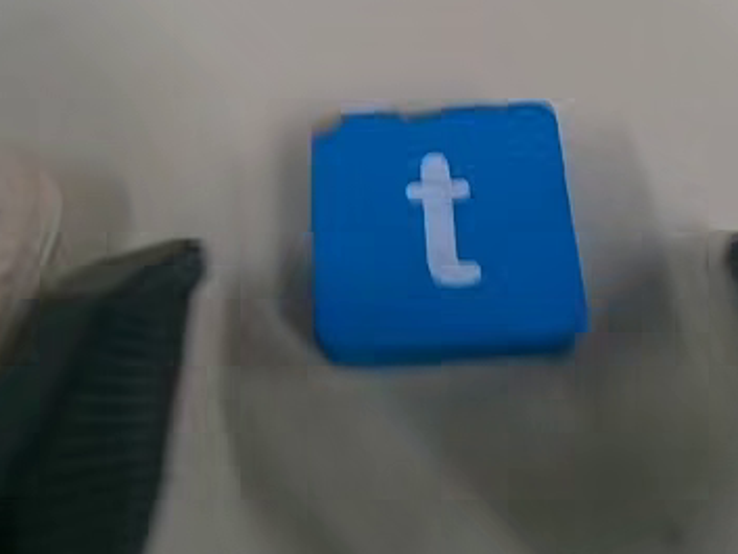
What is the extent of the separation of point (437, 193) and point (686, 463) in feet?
0.14

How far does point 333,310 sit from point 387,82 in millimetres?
39

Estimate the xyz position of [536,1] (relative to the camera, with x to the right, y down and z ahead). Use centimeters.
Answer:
(2.5, -4.2, 12.0)

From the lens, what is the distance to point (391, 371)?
0.11 metres

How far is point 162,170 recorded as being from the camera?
0.12 m

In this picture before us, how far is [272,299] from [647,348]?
1.93 inches

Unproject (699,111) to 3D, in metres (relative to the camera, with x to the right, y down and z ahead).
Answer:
(0.047, -0.023, 0.112)

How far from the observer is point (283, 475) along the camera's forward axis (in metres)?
0.10

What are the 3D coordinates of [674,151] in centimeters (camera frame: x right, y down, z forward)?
(4.2, -1.7, 11.1)

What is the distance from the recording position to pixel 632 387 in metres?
0.10

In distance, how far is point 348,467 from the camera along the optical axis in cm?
10.4

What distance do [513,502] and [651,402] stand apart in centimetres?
2.1

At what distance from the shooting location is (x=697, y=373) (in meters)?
0.10

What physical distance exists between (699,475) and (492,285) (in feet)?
0.11

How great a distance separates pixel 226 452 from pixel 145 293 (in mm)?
29

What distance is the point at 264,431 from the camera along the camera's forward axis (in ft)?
0.35

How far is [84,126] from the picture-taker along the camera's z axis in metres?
0.12

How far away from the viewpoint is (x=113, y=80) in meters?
0.12
